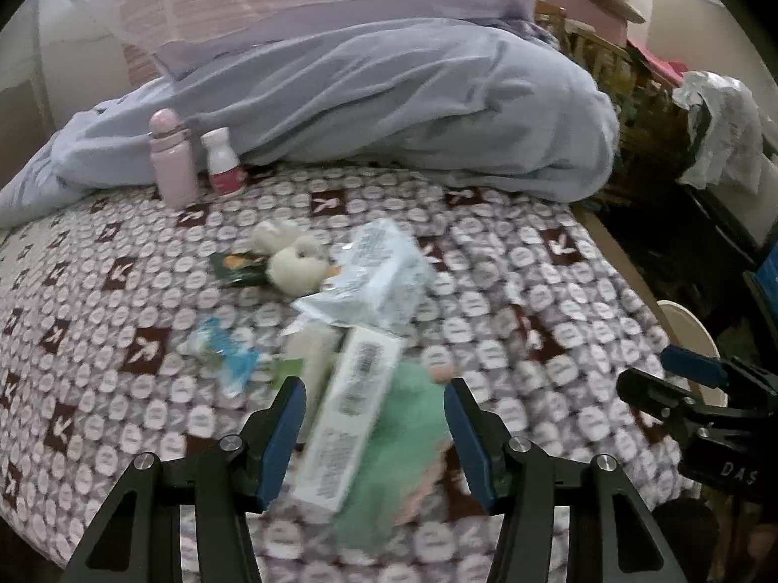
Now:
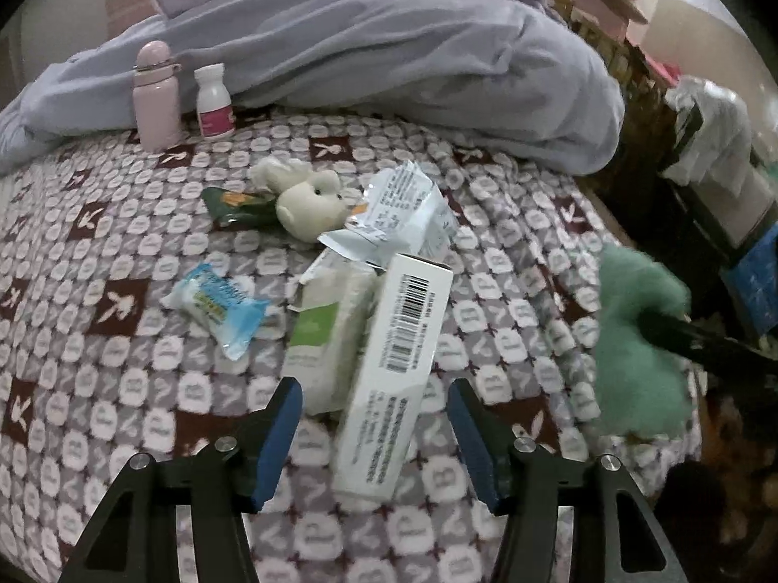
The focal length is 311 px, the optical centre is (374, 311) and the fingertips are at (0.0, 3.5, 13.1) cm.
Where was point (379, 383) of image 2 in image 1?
[335, 423]
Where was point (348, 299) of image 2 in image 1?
[310, 355]
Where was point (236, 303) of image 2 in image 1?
[233, 353]
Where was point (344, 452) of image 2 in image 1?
[304, 473]
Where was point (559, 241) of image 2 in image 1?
[542, 277]
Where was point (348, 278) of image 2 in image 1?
[315, 338]
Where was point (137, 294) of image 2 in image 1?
[161, 340]
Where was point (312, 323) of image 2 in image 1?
[288, 372]
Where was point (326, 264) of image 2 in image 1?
[304, 322]
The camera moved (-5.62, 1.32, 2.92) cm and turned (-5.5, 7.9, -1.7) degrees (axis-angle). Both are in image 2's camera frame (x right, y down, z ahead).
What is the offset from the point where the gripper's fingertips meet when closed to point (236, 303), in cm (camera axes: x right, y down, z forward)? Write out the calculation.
In image 1: (233, 353)
Lens distortion: too large to triangulate
Depth ≈ 18.4 cm
Right of the camera ≈ -8.7 cm
Down from the camera ≈ -0.5 cm
From the fingertips = (right, down, depth) - fingertips = (-8.7, -0.5, 18.4) - (0.0, 3.5, 13.1) = (-8.7, -4.0, 5.3) cm
If I closed now, would that point be between the fingertips? no
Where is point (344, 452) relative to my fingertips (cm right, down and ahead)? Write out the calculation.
In image 1: (304, 473)
Lens distortion: too large to triangulate
Depth ≈ 11.2 cm
Right of the camera ≈ -1.2 cm
Down from the camera ≈ 5.5 cm
From the fingertips = (right, down, depth) - fingertips = (-1.2, 5.5, 11.2) - (0.0, 3.5, 13.1) = (-1.2, 2.0, -1.9) cm
If I closed now, would that point be between the fingertips? maybe
